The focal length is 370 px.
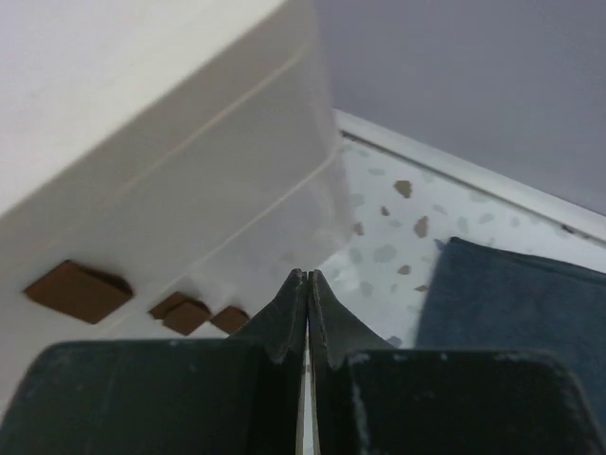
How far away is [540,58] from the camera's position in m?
0.233

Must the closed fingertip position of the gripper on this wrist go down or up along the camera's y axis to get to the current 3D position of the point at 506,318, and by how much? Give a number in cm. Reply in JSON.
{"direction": "down", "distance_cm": 4.8}

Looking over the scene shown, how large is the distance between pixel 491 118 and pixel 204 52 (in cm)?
26.2

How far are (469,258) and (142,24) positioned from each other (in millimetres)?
272

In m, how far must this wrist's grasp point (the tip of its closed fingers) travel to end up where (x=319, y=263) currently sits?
0.186

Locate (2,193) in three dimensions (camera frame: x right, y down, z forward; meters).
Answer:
(-0.096, -0.012, 0.114)

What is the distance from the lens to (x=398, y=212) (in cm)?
34.2

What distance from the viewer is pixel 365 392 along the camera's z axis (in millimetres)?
31

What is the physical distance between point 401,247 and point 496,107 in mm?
136

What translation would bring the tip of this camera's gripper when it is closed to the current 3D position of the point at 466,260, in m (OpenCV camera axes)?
(0.128, 0.004, 0.153)

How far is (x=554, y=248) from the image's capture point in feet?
1.012

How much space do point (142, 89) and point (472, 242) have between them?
28.7 cm

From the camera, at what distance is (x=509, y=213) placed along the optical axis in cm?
32.4

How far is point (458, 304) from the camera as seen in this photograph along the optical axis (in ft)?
0.981

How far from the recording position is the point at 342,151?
0.371m

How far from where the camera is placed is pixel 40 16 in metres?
0.137

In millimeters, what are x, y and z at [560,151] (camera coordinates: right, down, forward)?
(197, -65, 291)

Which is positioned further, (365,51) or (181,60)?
(365,51)

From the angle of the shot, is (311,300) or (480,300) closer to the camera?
(311,300)

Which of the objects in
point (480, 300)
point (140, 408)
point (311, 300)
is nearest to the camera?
point (140, 408)

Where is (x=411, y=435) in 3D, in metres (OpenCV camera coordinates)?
(0.008, 0.016, 0.029)

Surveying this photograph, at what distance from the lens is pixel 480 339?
28.9cm

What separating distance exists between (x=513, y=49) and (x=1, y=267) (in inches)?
11.41

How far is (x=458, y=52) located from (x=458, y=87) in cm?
3.4

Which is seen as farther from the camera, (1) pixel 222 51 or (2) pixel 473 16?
(2) pixel 473 16

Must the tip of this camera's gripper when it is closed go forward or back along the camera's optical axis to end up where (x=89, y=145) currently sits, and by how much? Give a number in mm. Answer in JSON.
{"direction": "back", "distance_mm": 37}

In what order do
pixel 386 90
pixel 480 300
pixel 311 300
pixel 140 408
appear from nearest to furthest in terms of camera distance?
1. pixel 140 408
2. pixel 311 300
3. pixel 480 300
4. pixel 386 90
